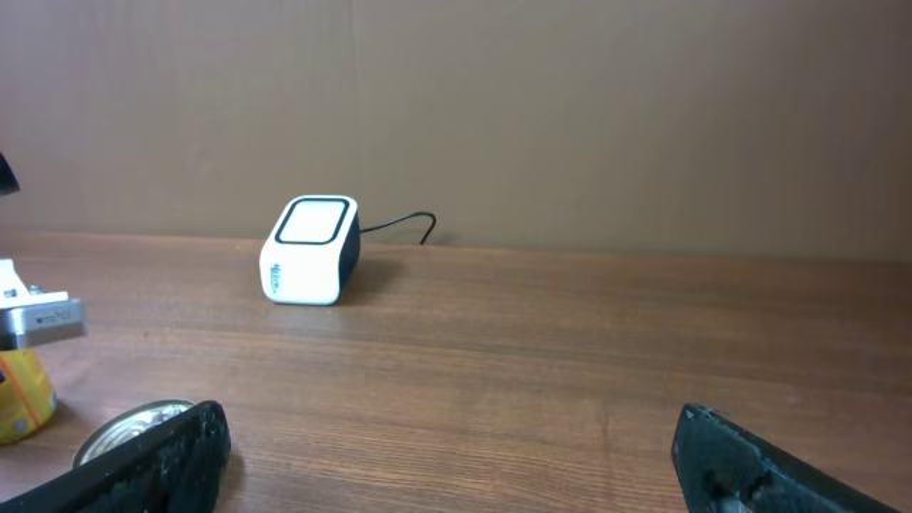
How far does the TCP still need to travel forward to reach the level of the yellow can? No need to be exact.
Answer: 192 mm
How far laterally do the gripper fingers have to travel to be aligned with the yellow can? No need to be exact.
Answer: left by 315 mm
